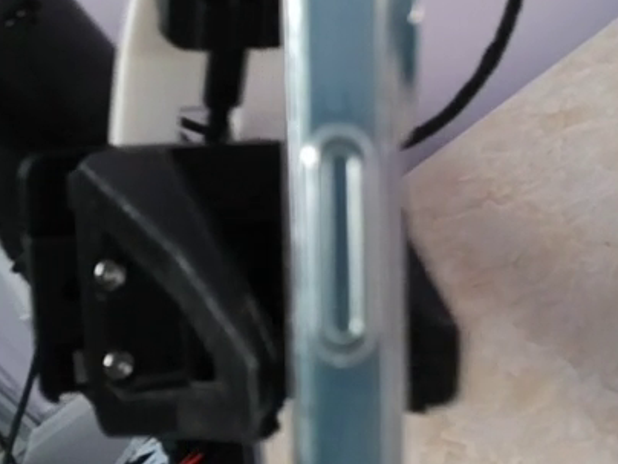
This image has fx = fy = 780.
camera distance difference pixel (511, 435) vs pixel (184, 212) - 23 centimeters
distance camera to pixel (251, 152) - 19 centimeters
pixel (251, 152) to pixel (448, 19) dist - 54 centimeters
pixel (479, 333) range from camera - 46 centimeters
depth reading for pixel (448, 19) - 68 centimeters
